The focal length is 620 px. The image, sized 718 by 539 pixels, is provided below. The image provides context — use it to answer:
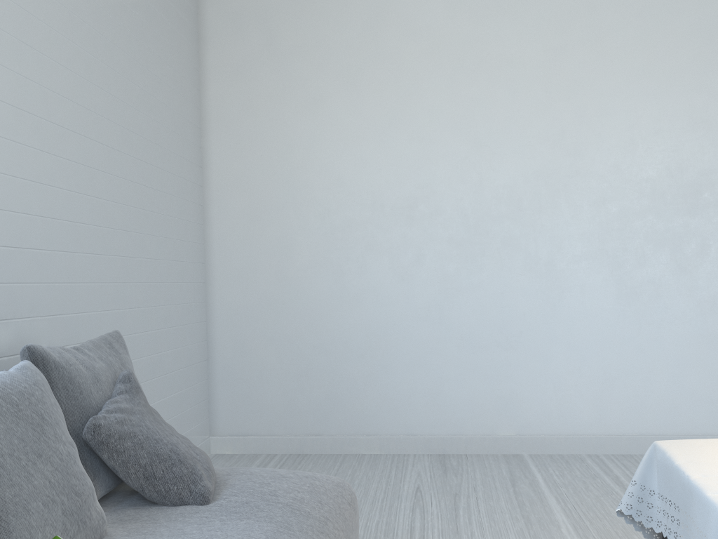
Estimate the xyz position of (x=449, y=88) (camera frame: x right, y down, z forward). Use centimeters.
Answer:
(66, -142, 459)

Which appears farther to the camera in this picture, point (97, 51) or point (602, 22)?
point (602, 22)

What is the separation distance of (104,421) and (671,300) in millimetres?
3867

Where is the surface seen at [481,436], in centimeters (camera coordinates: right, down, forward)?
(89, 114, 453)

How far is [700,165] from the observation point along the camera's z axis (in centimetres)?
439

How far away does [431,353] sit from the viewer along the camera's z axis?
460 cm

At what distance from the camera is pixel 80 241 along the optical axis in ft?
10.1

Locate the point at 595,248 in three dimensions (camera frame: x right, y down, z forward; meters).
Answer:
(1.70, -0.23, 4.47)

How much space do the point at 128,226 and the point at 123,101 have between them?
72 cm

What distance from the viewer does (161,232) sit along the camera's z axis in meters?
4.02

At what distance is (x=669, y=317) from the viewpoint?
174 inches

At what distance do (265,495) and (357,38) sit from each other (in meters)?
3.57

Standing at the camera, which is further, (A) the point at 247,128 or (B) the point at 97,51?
(A) the point at 247,128

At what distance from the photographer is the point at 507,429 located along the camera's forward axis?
4538 mm

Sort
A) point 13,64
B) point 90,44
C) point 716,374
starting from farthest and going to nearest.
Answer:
point 716,374
point 90,44
point 13,64

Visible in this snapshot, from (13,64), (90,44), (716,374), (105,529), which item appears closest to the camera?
(105,529)

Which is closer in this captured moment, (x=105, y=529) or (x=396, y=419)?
(x=105, y=529)

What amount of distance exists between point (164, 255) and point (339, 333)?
1.39 m

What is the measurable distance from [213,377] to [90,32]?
257 cm

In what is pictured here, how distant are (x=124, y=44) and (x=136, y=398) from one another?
2.28 m

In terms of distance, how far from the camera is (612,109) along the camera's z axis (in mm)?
4458

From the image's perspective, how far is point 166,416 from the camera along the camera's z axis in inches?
158

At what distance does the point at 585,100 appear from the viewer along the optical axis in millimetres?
4479
